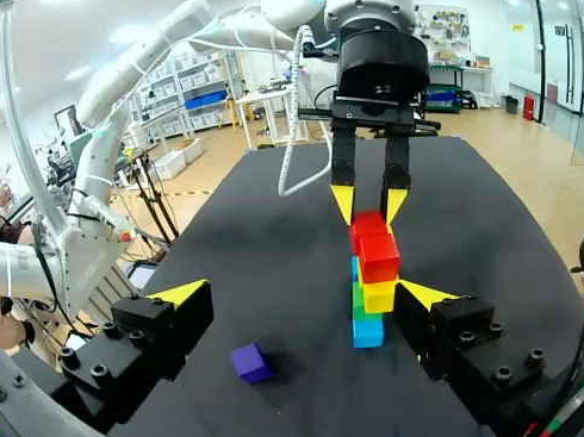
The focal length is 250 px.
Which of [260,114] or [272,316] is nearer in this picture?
[272,316]

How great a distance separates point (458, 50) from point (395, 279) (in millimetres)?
4852

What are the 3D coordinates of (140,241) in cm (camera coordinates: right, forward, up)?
(-131.0, 188.7, -22.1)

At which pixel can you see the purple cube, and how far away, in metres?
(250,363), 0.218 metres

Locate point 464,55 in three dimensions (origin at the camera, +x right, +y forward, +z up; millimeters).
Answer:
(2975, 2921, 2803)

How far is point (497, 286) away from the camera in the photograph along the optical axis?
237mm

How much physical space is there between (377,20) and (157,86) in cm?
554.3

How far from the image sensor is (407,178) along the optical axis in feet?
0.70

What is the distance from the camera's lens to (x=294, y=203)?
1.614 ft

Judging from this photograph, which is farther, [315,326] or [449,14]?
[449,14]

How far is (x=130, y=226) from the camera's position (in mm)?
549

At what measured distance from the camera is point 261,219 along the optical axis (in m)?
0.47

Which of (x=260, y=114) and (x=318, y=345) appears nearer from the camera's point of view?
(x=318, y=345)

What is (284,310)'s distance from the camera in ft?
0.99

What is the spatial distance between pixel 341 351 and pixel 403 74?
0.27m

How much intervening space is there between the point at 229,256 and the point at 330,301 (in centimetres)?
18.5

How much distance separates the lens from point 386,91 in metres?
0.17

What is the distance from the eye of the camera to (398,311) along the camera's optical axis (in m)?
0.10
